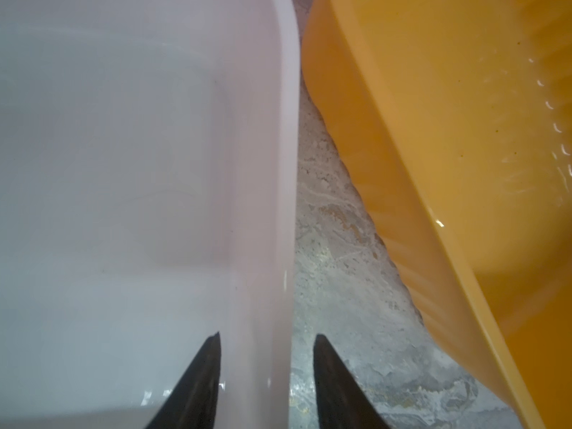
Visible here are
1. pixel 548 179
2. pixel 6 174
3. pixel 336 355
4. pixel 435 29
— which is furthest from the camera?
pixel 548 179

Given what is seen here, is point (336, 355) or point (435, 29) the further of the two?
point (435, 29)

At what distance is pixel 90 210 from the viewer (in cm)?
11.4

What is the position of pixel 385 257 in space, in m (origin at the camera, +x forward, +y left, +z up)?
(0.152, -0.060, -0.024)

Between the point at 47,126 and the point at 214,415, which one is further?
the point at 47,126

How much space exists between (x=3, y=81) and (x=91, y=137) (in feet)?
0.14

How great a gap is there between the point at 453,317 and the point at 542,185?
12.9cm

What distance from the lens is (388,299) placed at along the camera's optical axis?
6.06 inches

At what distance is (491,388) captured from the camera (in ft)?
0.36

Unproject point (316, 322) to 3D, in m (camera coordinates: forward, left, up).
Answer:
(0.145, -0.018, -0.060)

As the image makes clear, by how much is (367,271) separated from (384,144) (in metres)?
0.09

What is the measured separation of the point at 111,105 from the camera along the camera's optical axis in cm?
11.2

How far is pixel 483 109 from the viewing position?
15.7 cm

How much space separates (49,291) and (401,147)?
168mm

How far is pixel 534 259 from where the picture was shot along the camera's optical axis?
172mm

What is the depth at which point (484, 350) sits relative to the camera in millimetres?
96

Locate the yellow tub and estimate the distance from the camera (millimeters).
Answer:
(447, 148), 154 millimeters

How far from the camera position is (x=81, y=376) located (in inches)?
4.61
